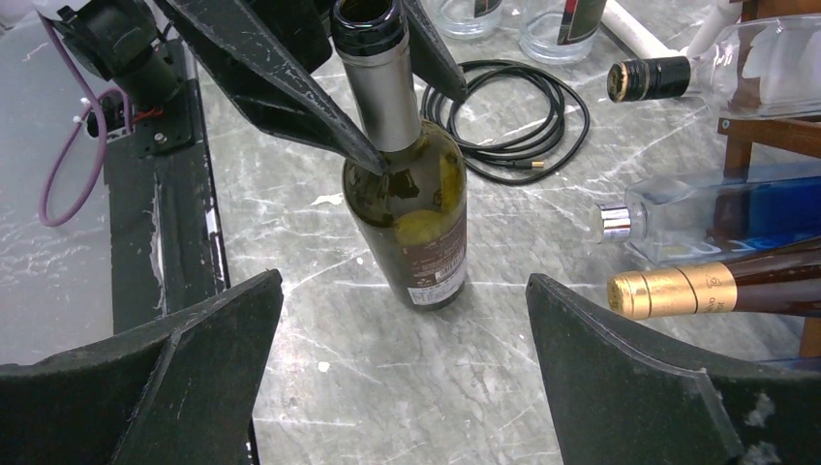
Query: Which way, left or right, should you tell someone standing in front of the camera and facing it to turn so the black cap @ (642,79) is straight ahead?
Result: left
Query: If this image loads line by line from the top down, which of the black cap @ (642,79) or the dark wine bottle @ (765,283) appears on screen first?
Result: the black cap
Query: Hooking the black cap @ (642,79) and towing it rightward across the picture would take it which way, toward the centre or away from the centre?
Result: away from the centre
